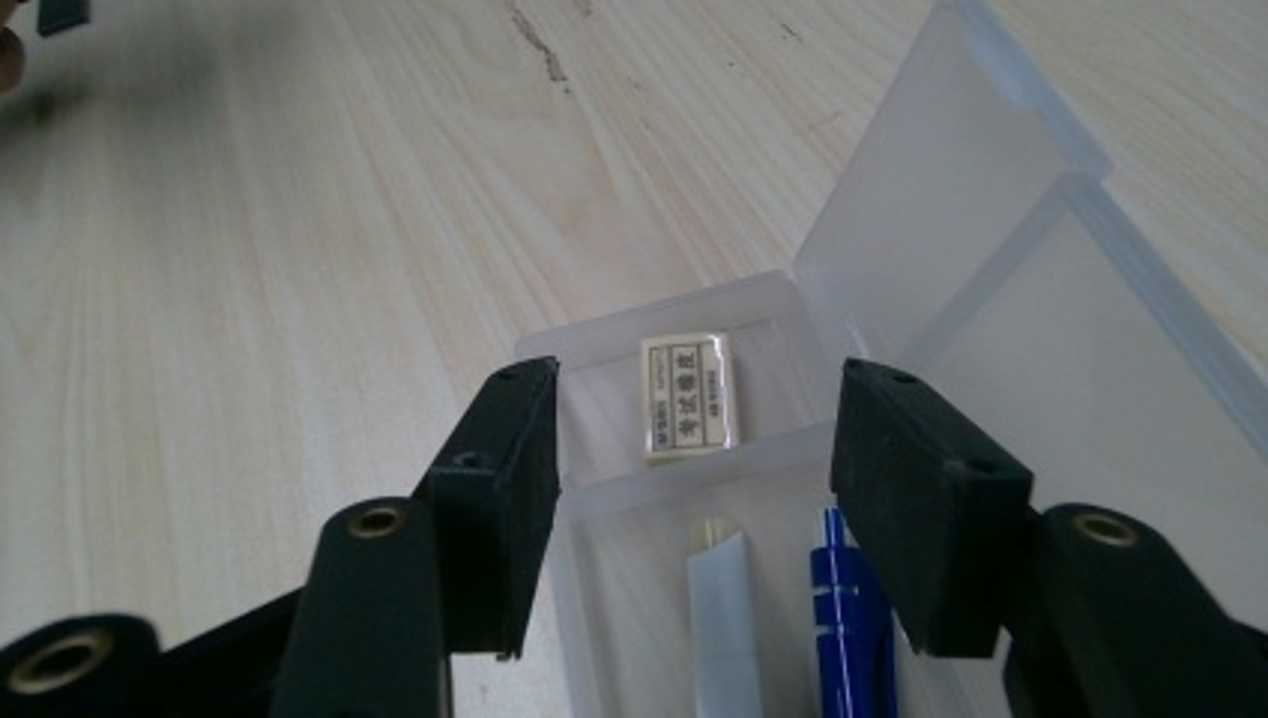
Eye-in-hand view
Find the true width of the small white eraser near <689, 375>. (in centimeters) About 2.2 centimeters across.
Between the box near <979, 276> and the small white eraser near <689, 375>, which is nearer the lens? It's the box.
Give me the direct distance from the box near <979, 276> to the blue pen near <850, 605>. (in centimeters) approx 7.1 centimeters
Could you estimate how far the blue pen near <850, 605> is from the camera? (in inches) Approximately 5.2 inches.
